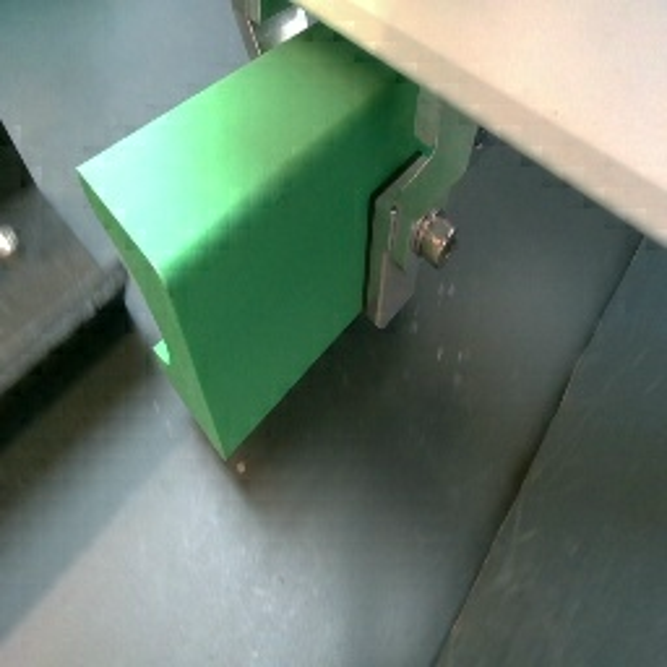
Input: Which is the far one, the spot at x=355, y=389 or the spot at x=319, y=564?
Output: the spot at x=355, y=389
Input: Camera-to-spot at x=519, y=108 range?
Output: 6.1 cm
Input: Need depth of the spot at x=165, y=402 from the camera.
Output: 14.7 cm
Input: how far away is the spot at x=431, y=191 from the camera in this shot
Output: 12.2 cm
